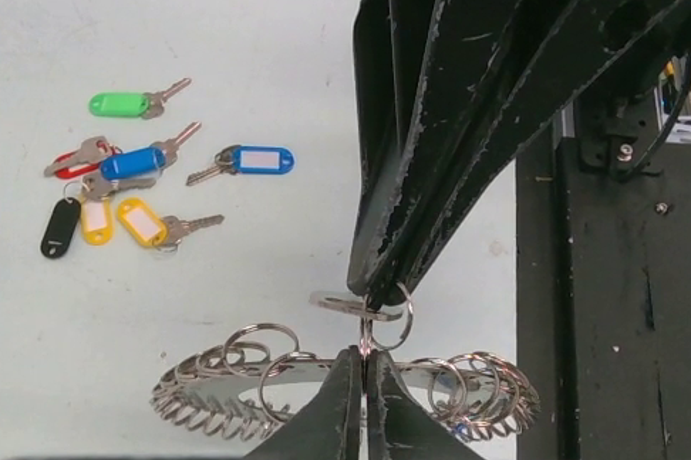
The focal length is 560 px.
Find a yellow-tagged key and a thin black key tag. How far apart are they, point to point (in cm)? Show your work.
Yellow-tagged key: pixel (142, 223), depth ≈ 41.3 cm
Thin black key tag: pixel (67, 213), depth ≈ 40.9 cm
Offset in the image plane ≈ 5.5 cm
Depth offset = 41.3 - 40.9 = 0.4 cm
Straight-line distance = √(offset in the image plane² + depth offset²) = √(5.5² + 0.4²) = 5.5 cm
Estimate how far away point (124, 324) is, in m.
0.388
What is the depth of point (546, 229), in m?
0.449
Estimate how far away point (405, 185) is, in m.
0.122
